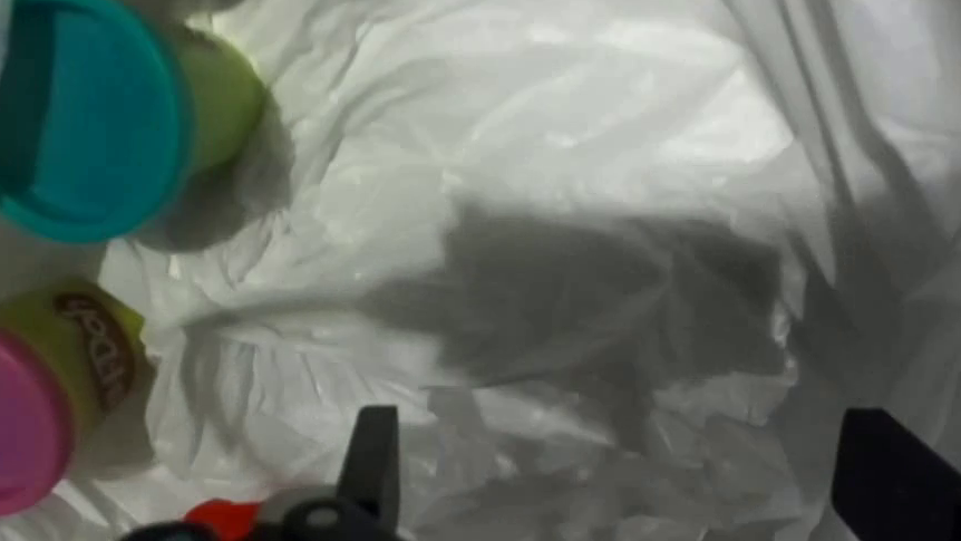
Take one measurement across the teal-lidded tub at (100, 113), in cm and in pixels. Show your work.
True span: about 4.4 cm
Edge pixels: (97, 242), (147, 17)
Span in the image = sqrt((147 - 97)^2 + (242 - 17)^2) = 230 px
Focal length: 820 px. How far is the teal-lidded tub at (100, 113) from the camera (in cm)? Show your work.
Depth = focal length * true span / span in the image = 820 * 4.4 / 230 = 15.7 cm
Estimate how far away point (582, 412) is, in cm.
20.7
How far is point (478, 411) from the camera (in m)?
0.210
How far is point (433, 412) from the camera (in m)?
0.214
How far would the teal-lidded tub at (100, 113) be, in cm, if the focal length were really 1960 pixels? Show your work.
Depth = focal length * true span / span in the image = 1960 * 4.4 / 230 = 37.5 cm
